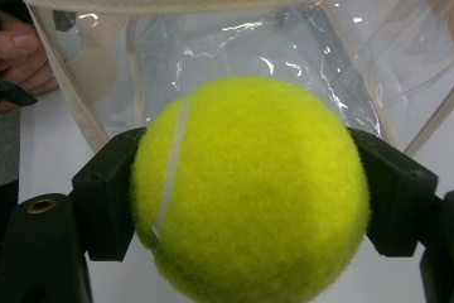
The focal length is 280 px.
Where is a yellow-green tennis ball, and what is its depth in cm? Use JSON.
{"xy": [250, 205], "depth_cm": 6.2}
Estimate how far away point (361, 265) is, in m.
0.235
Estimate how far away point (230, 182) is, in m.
0.063
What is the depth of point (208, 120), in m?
0.072
